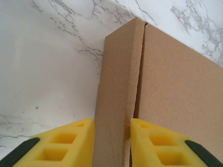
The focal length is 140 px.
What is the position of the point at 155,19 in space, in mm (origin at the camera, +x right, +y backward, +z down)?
(63, -192, -90)

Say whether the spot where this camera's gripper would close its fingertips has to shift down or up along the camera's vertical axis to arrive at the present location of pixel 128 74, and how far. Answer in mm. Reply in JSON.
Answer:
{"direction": "up", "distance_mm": 36}

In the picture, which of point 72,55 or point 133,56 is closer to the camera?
point 133,56

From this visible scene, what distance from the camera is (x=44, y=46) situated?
11.1 centimetres

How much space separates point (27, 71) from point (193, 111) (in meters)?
0.16

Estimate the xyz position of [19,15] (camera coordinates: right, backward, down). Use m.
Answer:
(-0.069, -0.101, -0.050)

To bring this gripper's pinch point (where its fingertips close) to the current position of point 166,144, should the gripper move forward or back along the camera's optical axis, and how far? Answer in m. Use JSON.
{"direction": "back", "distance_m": 0.026}

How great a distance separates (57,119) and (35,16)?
8.6 cm

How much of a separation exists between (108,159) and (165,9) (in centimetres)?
21.5

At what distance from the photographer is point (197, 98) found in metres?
0.14

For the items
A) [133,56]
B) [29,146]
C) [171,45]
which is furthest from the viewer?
[171,45]

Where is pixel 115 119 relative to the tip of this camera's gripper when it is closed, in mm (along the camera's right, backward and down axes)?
(2, -7, -2)

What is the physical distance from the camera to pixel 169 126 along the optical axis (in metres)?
0.12

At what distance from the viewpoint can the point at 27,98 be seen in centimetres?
10.3

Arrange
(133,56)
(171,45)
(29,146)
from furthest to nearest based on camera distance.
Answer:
(171,45) → (133,56) → (29,146)

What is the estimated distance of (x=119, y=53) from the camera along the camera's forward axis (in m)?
0.11

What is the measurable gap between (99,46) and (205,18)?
278 mm

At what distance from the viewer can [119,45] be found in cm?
11.3

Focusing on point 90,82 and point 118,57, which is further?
point 90,82

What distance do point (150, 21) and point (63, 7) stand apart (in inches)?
4.62

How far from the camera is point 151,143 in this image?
6.2 cm

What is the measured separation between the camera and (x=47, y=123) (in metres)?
0.11

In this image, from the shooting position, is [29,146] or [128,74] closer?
[29,146]

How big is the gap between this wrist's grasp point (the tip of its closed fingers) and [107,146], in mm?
23

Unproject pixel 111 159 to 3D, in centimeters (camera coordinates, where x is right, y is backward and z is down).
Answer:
(0.0, -10.0, 5.6)

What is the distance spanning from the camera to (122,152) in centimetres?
9.1

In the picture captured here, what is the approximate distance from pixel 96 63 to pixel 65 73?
0.03 meters
